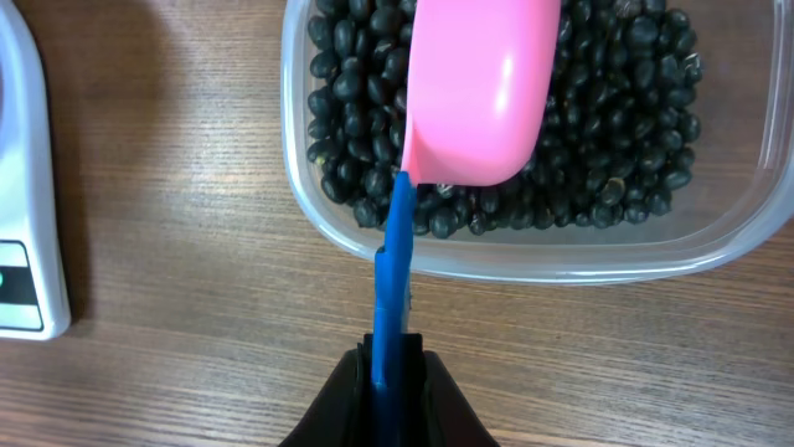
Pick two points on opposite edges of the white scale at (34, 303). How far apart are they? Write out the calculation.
Physical size ≈ 16.7 cm
Edge pixels: (35, 46), (35, 339)
Size in the image = 339 − 46 = 293 px
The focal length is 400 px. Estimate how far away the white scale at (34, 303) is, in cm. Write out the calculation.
Distance = focal length × physical size / size in the image = 400 × 16.7 / 293 = 22.8 cm
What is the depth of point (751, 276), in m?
0.182
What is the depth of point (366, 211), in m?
0.136
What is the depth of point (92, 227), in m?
0.239
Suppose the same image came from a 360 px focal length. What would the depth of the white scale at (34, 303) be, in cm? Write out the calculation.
Distance = focal length × physical size / size in the image = 360 × 16.7 / 293 = 20.5 cm
